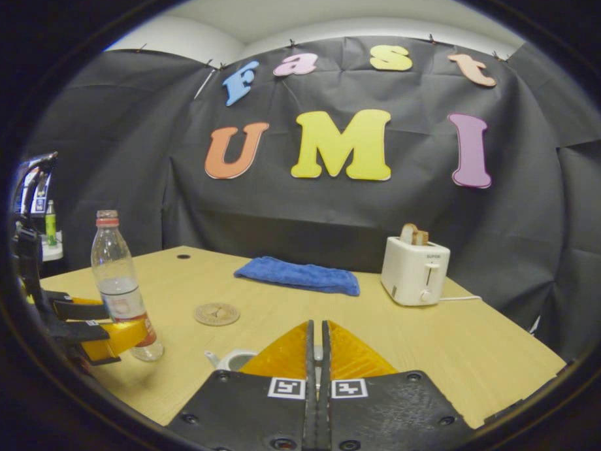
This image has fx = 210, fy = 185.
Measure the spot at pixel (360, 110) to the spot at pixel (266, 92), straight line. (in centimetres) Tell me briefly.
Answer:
Looks like 49 centimeters.
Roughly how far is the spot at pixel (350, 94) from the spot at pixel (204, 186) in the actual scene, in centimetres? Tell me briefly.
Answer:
Estimated: 78 centimeters.
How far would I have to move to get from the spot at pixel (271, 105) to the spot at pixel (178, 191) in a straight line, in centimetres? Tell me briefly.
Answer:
Close to 66 centimeters.
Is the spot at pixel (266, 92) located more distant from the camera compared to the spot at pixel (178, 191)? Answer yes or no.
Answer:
No.
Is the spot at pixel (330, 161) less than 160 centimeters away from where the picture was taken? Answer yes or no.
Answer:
Yes.
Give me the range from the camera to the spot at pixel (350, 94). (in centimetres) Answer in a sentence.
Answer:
It's about 67 centimeters away.
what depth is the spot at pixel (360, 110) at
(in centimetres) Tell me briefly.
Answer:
Roughly 65 centimeters from the viewpoint.
